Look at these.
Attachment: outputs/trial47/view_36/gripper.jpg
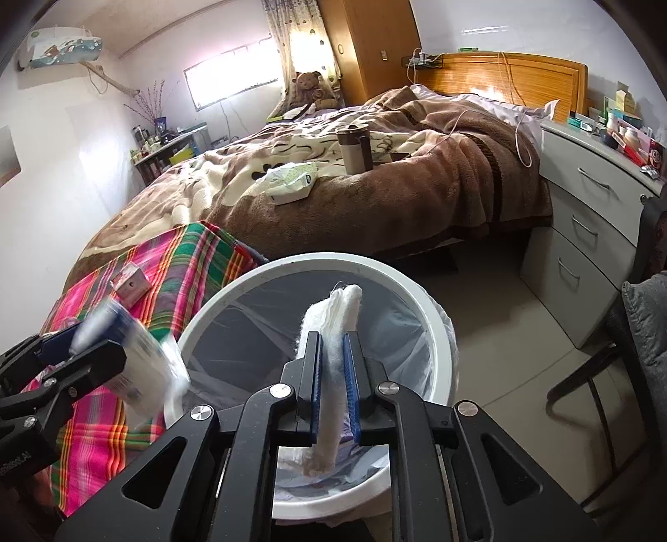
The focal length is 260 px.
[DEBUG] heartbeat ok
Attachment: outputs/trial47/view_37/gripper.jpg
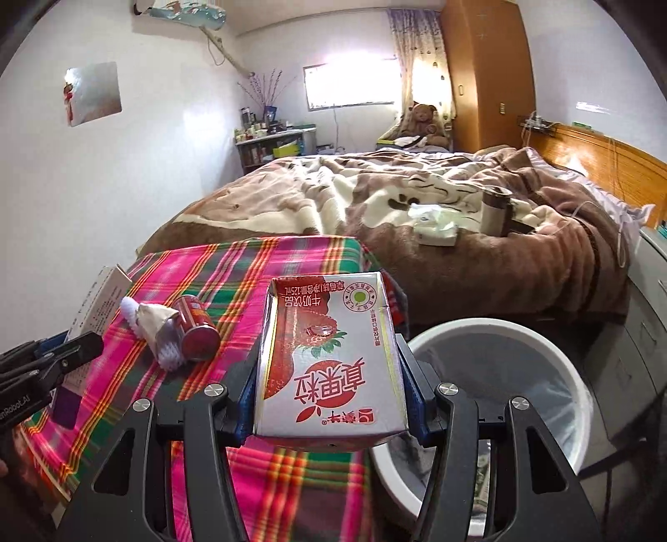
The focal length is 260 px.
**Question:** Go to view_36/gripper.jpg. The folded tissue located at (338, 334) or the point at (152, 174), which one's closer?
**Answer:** the folded tissue located at (338, 334)

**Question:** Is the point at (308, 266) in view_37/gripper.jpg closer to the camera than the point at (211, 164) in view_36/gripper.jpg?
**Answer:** yes

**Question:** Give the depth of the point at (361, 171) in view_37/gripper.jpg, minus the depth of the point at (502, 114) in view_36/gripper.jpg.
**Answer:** 52 centimetres

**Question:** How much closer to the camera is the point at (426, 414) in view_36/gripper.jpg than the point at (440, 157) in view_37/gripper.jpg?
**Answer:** 131 centimetres

